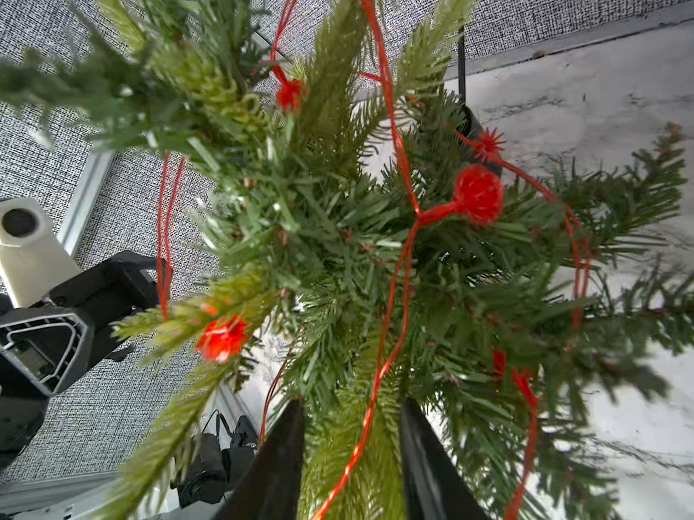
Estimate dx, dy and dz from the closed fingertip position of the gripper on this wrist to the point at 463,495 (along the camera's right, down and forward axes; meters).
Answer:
(0.022, -0.003, -0.036)

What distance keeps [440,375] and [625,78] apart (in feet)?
1.29

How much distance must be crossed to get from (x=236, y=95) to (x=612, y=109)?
0.41 metres

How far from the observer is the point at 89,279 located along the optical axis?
257mm

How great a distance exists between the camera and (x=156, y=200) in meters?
0.67

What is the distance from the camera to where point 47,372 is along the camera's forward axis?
21.7 centimetres

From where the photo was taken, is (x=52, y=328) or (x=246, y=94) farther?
(x=52, y=328)

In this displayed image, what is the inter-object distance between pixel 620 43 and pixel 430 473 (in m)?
0.48

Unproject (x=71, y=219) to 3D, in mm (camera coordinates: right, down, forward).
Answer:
(-544, -76, 578)

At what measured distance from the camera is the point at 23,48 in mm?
493

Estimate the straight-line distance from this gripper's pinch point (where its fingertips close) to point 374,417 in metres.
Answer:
0.04

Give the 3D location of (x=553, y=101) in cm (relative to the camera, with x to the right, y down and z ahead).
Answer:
(26.3, -18.8, 36.1)

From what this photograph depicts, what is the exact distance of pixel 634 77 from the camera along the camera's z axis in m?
0.31

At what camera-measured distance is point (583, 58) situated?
34.8 cm

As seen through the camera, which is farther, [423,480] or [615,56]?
[615,56]

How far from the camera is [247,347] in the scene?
0.345ft

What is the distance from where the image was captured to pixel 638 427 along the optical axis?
0.24 metres

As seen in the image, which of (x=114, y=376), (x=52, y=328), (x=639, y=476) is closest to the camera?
(x=52, y=328)

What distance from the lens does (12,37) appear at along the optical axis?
0.48 m

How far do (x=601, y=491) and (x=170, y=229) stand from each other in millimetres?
795

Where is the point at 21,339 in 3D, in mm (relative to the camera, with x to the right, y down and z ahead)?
(-229, 53, 209)

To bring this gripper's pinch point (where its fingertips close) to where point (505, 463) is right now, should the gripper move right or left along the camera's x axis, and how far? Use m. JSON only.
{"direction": "right", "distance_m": 0.062}

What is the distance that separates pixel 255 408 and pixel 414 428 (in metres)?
0.65

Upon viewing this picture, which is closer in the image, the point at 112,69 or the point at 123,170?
the point at 112,69

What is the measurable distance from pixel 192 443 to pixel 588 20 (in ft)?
1.73

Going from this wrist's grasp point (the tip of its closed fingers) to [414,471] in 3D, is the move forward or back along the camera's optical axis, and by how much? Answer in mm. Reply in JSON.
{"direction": "back", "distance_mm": 21}

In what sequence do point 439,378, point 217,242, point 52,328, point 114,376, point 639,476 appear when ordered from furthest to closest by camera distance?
point 114,376 > point 639,476 > point 52,328 > point 439,378 > point 217,242
